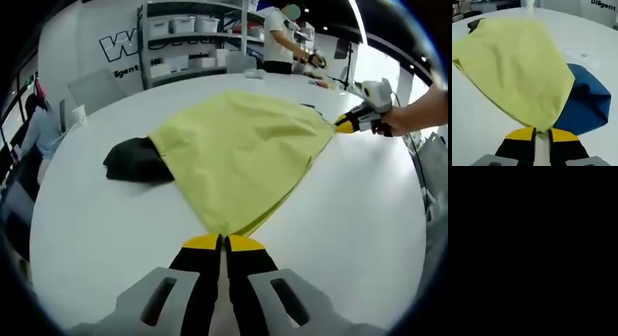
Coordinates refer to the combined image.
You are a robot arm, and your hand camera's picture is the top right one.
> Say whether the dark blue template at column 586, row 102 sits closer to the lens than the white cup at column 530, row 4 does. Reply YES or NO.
YES
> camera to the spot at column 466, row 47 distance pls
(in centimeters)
24.8 centimeters
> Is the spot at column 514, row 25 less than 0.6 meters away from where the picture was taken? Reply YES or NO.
YES
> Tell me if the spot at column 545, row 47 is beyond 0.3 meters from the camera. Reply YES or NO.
NO
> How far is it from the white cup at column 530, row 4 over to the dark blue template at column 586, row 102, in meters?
0.841 meters
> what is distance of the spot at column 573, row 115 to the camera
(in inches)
5.6 inches
